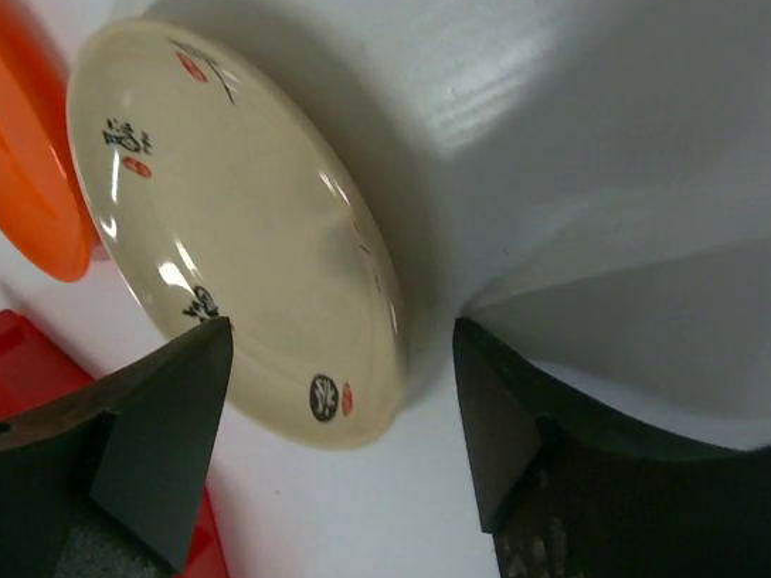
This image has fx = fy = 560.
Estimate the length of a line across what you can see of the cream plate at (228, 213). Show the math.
Real size ≈ 14.5 cm
Edge pixels: (95, 34), (384, 430)
Size in pixels = √((384 − 95)² + (430 − 34)²) = 490 px
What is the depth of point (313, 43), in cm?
13.1
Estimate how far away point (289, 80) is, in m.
0.142
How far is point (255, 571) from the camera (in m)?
0.415
